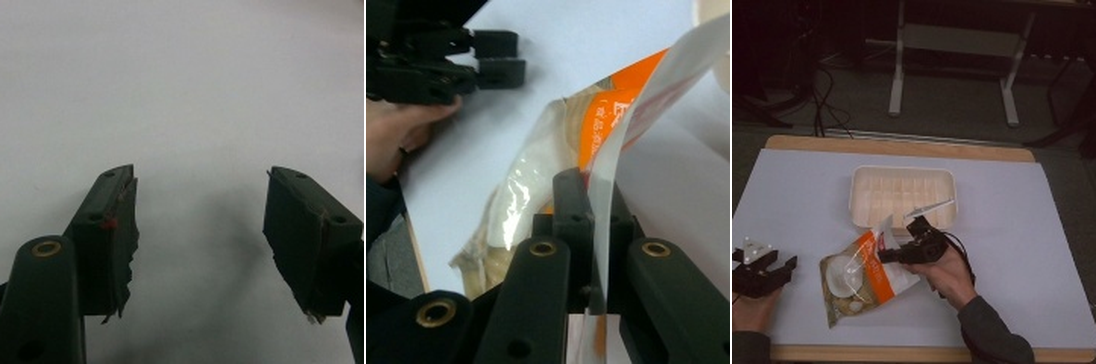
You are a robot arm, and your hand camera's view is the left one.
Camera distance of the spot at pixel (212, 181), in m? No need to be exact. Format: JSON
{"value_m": 0.12}
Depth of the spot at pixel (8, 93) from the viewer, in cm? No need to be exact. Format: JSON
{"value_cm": 14}
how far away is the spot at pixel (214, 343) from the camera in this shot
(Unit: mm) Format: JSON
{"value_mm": 97}
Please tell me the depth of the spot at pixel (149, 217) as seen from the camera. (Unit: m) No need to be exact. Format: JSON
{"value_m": 0.12}
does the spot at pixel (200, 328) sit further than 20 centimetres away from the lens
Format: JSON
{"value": false}
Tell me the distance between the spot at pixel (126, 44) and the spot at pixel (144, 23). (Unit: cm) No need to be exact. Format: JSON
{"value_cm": 2}
